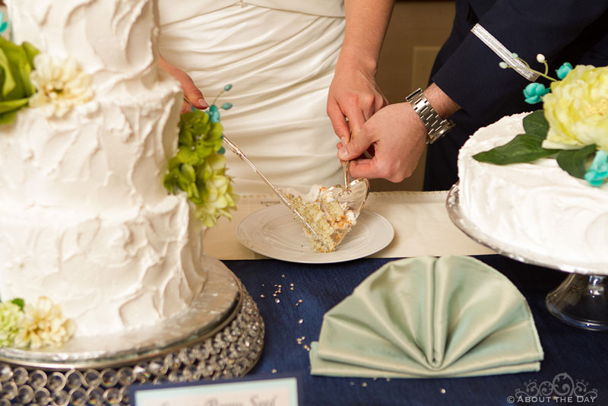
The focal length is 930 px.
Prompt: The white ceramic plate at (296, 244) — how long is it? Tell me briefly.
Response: Approximately 197 mm.

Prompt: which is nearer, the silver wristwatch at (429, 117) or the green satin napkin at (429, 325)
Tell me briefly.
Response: The green satin napkin is in front.

